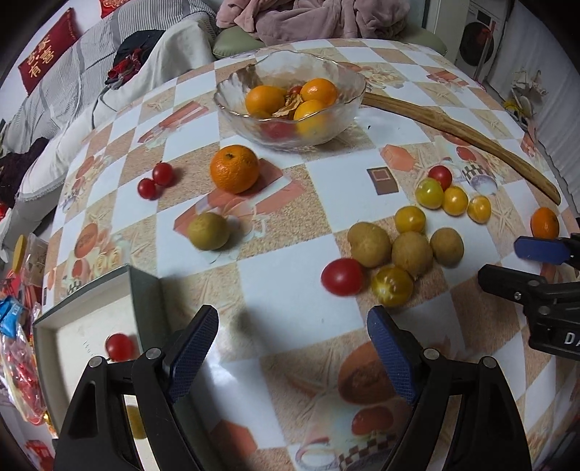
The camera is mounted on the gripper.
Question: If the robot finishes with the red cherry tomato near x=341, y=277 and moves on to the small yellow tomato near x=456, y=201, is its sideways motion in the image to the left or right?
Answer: right

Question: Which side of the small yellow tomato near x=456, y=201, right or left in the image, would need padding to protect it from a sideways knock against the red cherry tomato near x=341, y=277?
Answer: left

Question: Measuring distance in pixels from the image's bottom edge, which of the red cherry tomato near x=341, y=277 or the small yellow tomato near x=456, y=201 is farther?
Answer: the small yellow tomato

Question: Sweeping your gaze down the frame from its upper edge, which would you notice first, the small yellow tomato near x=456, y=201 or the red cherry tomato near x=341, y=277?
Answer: the small yellow tomato

